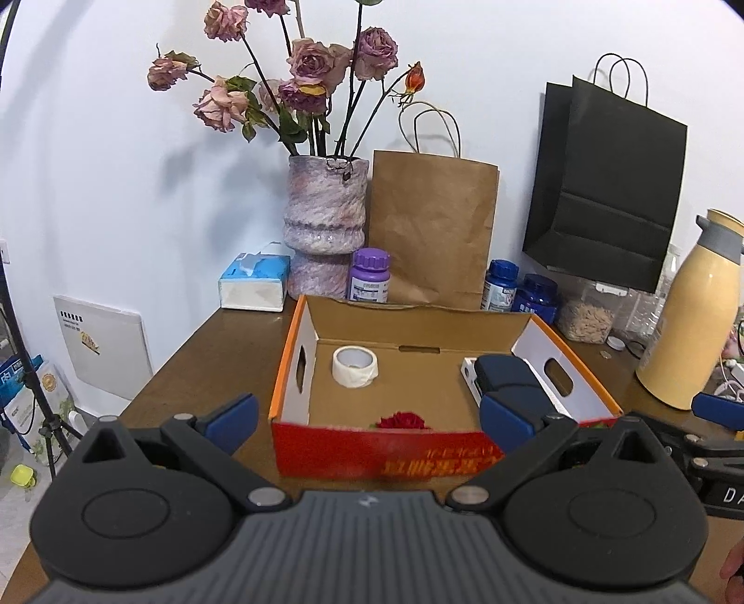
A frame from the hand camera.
Given the cardboard box at (324, 437) and the brown paper bag, the farther one from the lens is the brown paper bag.
The physical width of the white tape roll at (355, 364) comes out to 52 millimetres.
Between the white tape roll at (355, 364) and the purple bottle at (370, 263), the object deeper in the scene is the purple bottle.
